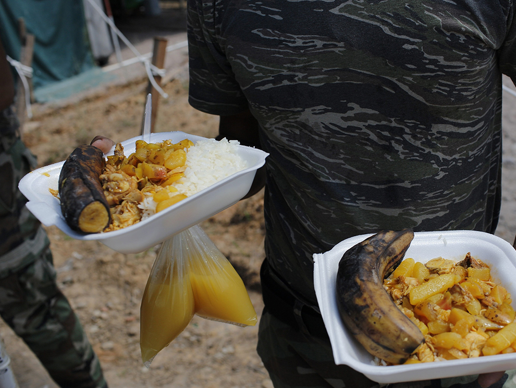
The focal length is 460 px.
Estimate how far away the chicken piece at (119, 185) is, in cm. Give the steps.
Endpoints: (106, 165), (120, 203)
Actual span ~ 11.9 cm
Span in the image = sqrt((120 - 106)**2 + (203 - 165)**2) = 40 px
Depth = focal length * actual span / span in the image = 460 * 11.9 / 40 = 136.8 cm
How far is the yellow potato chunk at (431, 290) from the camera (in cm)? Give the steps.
Endpoints: (409, 299), (459, 275)
Actual span ~ 15.4 cm
Span in the image = sqrt((459 - 409)**2 + (299 - 275)**2) = 55 px
Depth = focal length * actual span / span in the image = 460 * 15.4 / 55 = 128.8 cm
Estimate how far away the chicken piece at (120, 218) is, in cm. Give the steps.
Endpoints: (103, 230), (141, 216)
Actual span ~ 11.4 cm
Span in the image = sqrt((141 - 103)**2 + (230 - 216)**2) = 40 px
Depth = focal length * actual span / span in the image = 460 * 11.4 / 40 = 131.1 cm
